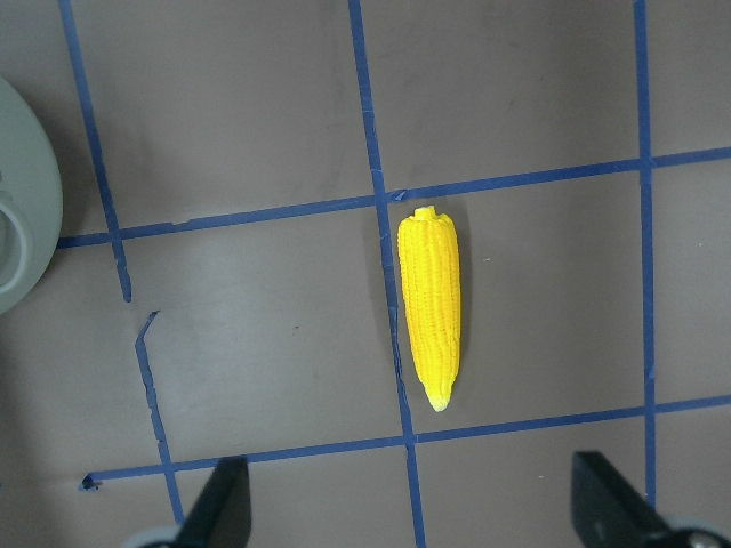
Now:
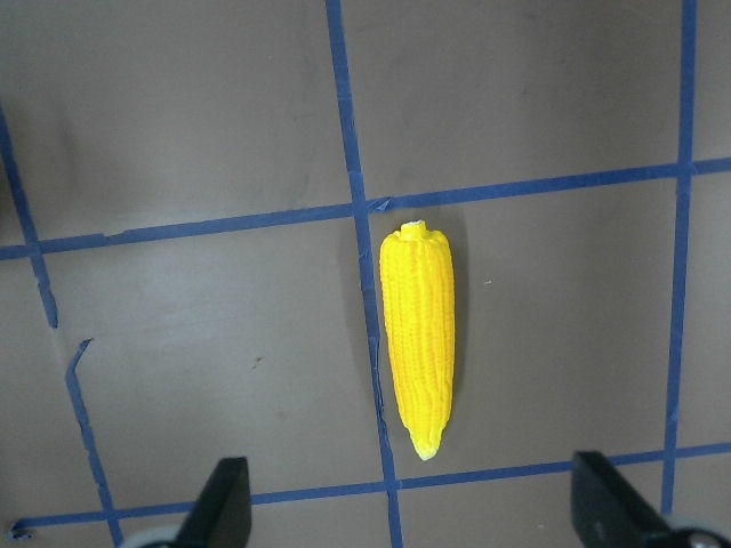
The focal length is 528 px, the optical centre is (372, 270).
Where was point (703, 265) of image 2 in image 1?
[666, 243]
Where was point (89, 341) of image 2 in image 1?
[156, 313]
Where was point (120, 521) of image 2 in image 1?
[176, 473]
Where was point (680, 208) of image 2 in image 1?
[644, 195]
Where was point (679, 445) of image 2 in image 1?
[657, 402]
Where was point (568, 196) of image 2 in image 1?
[550, 187]
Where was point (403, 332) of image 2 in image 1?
[418, 297]
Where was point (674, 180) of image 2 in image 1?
[637, 173]
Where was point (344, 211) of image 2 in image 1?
[368, 202]
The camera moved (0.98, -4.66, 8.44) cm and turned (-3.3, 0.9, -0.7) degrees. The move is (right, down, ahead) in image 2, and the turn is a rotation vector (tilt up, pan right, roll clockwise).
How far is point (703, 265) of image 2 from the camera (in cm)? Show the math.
Match in image 1: (666, 243)
Lens distortion: small
Without the rotation = (666, 243) rotated by (3.3, -0.9, 0.7) degrees = (657, 216)
Disparity in y = 216 - 265 = -49 px
Pixels from centre = 216 - 270 = -54 px
Depth = (focal length · move down - pixels from centre · move ahead) / disparity = (528 · (-4.66) - (-54) · 8.44) / (-49) = (-2460.48 - (-455.76)) / (-49) = -2004.72 / (-49) = 40.9 cm
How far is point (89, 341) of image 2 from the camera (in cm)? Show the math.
Match in image 1: (156, 313)
Lens distortion: small
Without the rotation = (156, 313) rotated by (3.3, -0.9, 0.7) degrees = (147, 280)
Disparity in y = 280 - 341 = -61 px
Pixels from centre = 280 - 270 = 10 px
Depth = (focal length · move down - pixels from centre · move ahead) / disparity = (528 · (-4.66) - 10 · 8.44) / (-61) = (-2460.48 - 84.4) / (-61) = -2544.88 / (-61) = 41.7 cm
